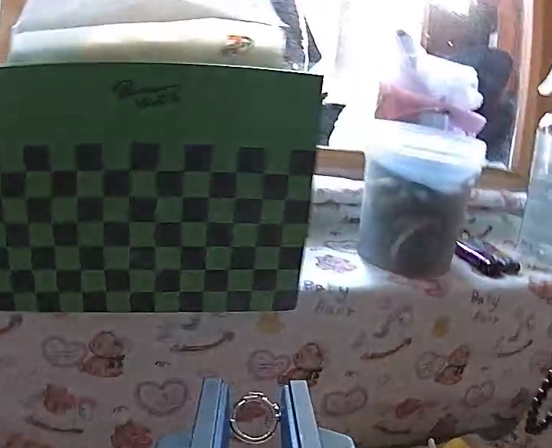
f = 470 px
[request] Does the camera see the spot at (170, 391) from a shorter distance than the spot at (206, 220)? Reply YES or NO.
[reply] NO
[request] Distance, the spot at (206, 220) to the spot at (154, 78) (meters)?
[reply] Roughly 0.075 m
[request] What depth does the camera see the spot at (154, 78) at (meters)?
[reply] Roughly 0.206 m
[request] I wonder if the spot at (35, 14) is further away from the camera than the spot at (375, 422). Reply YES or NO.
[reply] NO
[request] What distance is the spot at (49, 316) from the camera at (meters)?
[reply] Roughly 0.253 m
